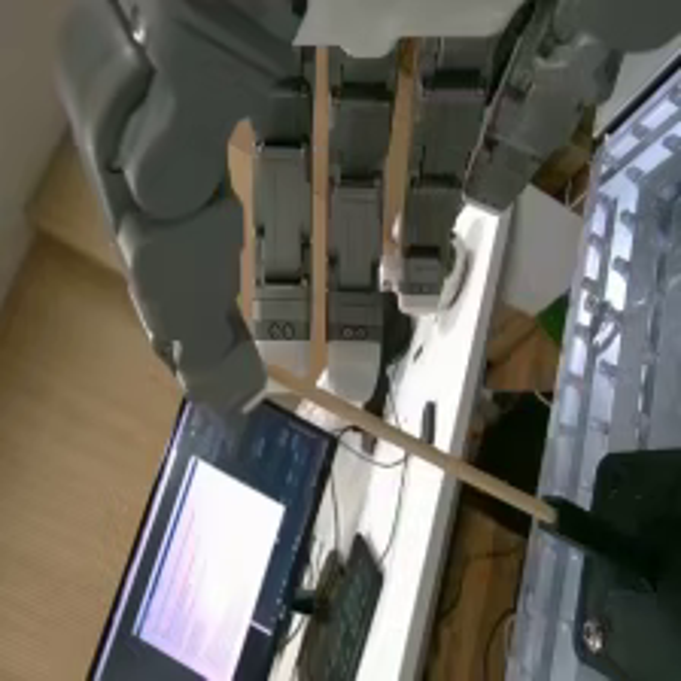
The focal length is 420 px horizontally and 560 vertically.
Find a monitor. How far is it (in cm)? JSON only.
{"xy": [217, 557], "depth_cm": 82.1}
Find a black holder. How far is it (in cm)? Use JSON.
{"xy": [627, 621], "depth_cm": 16.3}
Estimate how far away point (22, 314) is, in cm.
242.5
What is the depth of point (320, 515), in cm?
110.3
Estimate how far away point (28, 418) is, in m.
2.337
